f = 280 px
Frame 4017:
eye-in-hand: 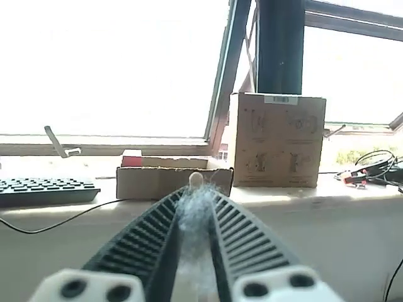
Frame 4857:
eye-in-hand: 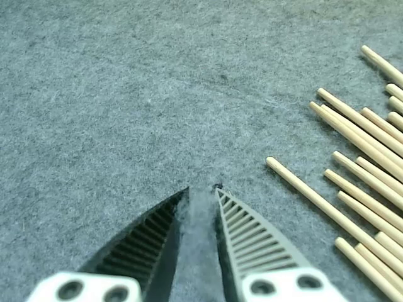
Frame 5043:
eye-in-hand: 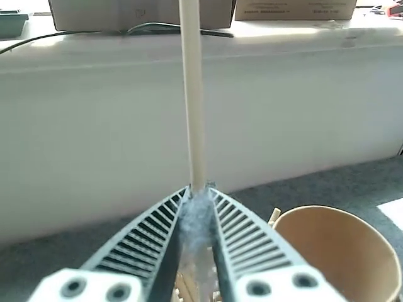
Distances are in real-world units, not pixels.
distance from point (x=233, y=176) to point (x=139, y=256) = 40.5 centimetres
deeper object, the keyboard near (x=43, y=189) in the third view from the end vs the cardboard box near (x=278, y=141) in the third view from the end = the cardboard box
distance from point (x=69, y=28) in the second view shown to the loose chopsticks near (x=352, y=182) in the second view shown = 28.7 centimetres
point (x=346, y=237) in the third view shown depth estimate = 20.3 centimetres
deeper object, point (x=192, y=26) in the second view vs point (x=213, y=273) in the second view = point (x=192, y=26) in the second view
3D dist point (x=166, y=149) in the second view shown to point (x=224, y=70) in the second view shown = 7.9 centimetres
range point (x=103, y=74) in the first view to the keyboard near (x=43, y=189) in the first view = 44.3 centimetres
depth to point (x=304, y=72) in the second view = 20.7 centimetres
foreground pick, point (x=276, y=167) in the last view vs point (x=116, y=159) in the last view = point (x=116, y=159) in the last view
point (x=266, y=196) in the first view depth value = 52.4 centimetres
